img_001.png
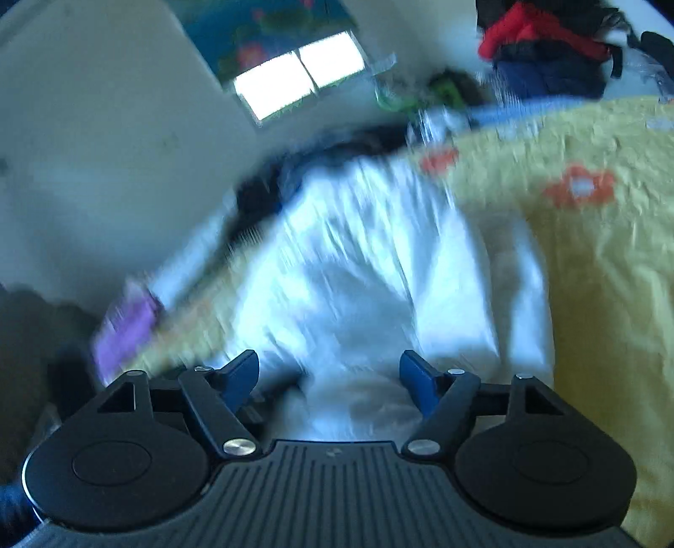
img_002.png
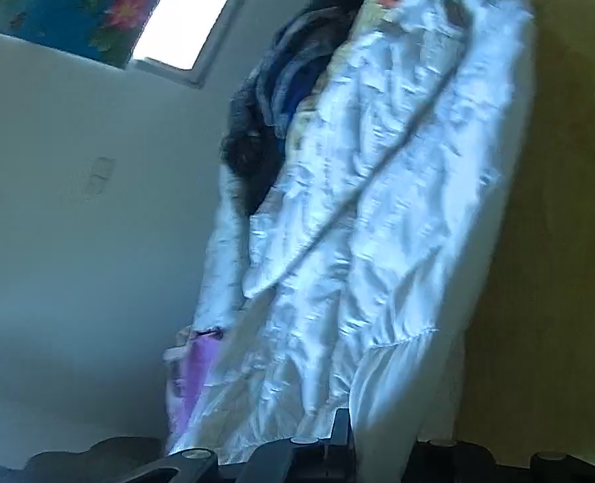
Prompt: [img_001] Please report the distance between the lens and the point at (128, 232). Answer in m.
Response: 1.81 meters.

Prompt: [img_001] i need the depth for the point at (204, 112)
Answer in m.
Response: 1.80 meters.

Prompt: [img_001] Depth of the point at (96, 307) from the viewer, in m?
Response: 1.82 meters.

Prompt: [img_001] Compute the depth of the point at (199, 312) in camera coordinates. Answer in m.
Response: 0.69 meters.

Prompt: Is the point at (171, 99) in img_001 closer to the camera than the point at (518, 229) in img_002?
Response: Nope.

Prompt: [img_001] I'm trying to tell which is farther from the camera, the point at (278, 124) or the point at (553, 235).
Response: The point at (278, 124).

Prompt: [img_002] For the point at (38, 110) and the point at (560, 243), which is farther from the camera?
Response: The point at (38, 110).

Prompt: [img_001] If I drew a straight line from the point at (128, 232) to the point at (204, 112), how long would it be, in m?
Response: 0.98 meters.

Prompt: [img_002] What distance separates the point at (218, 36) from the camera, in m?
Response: 2.39 meters.

